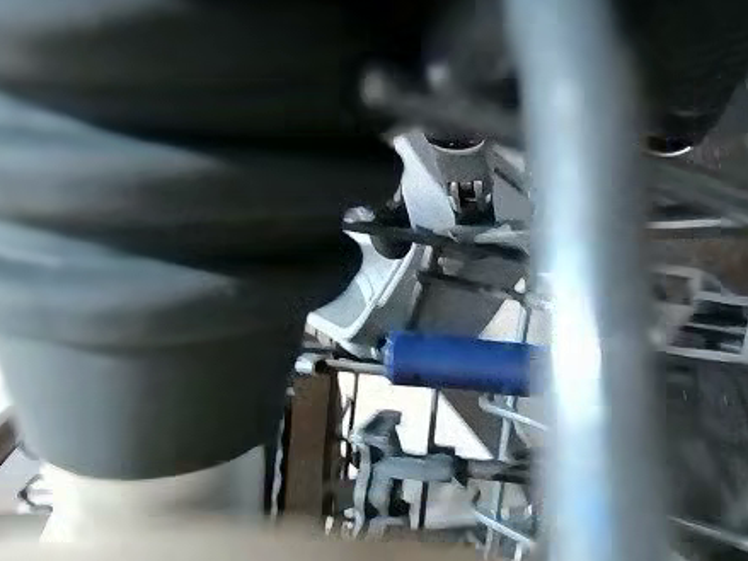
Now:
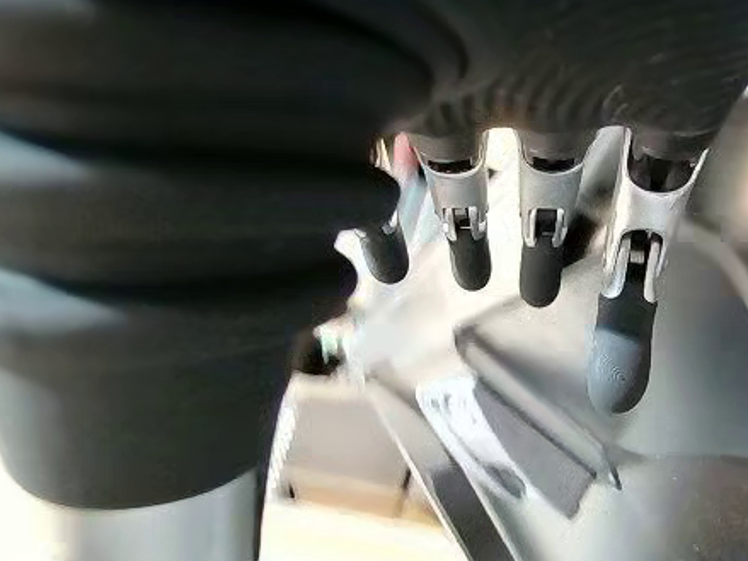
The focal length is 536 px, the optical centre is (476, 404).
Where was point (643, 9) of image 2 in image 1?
on the gripper
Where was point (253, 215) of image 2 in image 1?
on the gripper
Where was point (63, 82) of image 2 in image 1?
on the gripper
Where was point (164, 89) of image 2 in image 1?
on the gripper
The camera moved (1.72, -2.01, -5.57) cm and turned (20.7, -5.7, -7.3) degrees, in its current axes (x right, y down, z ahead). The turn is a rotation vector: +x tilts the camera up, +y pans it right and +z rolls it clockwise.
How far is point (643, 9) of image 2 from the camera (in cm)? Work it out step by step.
Match in image 1: it moves with the camera, so can't triangulate
Depth ≈ 6.2 cm
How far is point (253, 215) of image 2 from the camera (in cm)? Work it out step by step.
Match in image 1: it moves with the camera, so can't triangulate
Depth ≈ 5.4 cm
